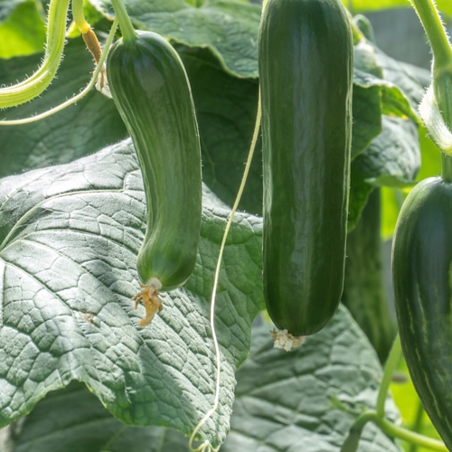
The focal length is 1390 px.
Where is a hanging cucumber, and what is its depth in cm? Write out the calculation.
Pixel: (161, 157)
Edges: (147, 32), (153, 317)
Size in the image = sqrt((153 - 147)^2 + (317 - 32)^2) = 285 px
True size: about 13.9 cm
Distance from the camera = focal length * true size / size in the image = 1390 * 13.9 / 285 = 67.8 cm
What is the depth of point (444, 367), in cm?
70.3
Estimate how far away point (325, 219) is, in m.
0.68
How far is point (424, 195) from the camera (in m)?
0.71
